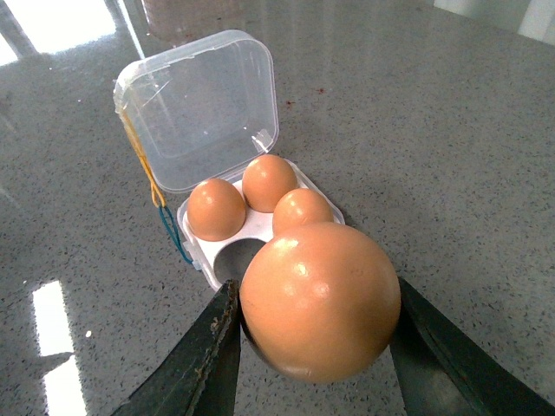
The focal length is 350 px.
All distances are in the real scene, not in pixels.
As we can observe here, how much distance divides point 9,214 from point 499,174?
0.44 meters

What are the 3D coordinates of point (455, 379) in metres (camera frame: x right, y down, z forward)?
(0.032, 0.031, 0.063)

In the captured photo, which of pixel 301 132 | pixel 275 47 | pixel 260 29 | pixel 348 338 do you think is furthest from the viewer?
pixel 260 29

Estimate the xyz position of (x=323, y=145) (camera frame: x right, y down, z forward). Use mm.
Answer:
(45, -67, 346)

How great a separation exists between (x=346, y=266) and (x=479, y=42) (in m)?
0.52

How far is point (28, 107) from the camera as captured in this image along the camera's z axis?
0.45 meters

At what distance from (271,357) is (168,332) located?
0.17m

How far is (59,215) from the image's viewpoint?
0.32 m

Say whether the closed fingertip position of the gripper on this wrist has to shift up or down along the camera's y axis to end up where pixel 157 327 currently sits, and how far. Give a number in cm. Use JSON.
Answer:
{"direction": "down", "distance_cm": 5.6}

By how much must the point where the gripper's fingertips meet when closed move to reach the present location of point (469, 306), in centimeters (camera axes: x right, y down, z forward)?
(11.5, 3.8, 12.0)

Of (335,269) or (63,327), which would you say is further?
(63,327)

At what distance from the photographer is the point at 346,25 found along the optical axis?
21.22 inches

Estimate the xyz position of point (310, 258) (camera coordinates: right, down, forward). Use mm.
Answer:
(8, 11, 82)

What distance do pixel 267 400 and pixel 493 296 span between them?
157 millimetres

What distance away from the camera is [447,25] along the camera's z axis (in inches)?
19.70

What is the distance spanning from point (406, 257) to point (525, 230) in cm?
9.2

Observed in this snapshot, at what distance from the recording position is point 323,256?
3.23 inches

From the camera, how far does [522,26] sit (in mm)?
471

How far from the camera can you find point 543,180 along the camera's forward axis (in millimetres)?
282

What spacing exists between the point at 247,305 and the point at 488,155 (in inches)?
12.17

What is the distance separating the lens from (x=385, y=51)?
1.528ft

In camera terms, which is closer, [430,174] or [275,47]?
[430,174]

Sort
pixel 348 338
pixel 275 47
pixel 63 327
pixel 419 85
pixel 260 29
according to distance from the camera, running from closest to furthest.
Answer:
pixel 348 338
pixel 63 327
pixel 419 85
pixel 275 47
pixel 260 29

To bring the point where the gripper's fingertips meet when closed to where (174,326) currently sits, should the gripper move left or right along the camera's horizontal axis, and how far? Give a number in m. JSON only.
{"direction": "left", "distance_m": 0.078}

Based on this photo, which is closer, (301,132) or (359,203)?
(359,203)

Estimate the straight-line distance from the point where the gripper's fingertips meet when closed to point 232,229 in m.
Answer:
0.14

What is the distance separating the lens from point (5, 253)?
11.51 inches
